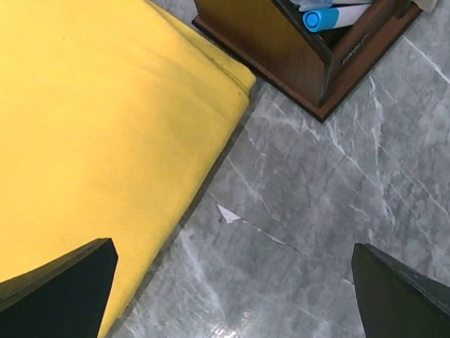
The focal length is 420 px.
lateral gap from the jaws to the blue marker seen at (330, 17) (cm): right 5.4
hand lateral shift for the yellow cloth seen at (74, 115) (cm): left 13.8
the yellow cloth forward separation from fingertips along the gripper's pointing direction (cm): 18.3
camera depth of the blue marker seen at (330, 17) (cm): 25.7
depth of the wooden organiser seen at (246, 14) (cm): 28.3
